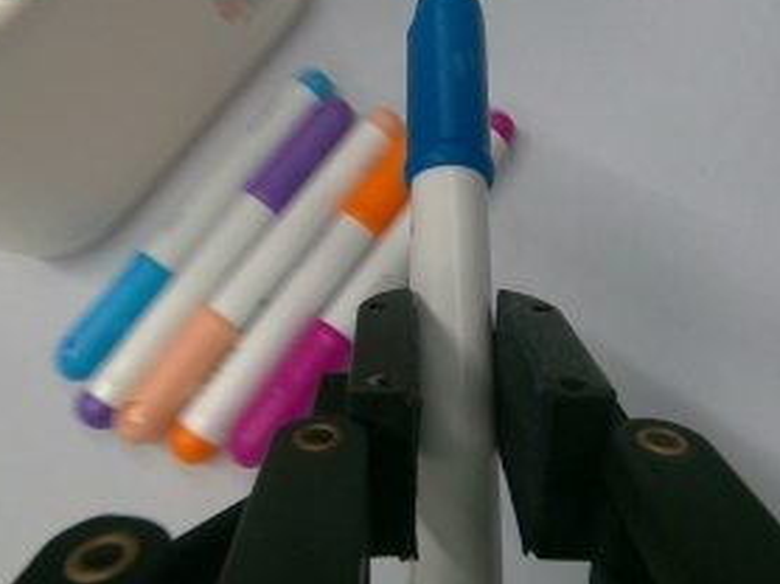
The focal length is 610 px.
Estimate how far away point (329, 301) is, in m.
0.19
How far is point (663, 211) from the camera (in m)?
0.19
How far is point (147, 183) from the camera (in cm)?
22.1
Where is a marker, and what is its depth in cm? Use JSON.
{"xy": [88, 343], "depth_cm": 19.7}
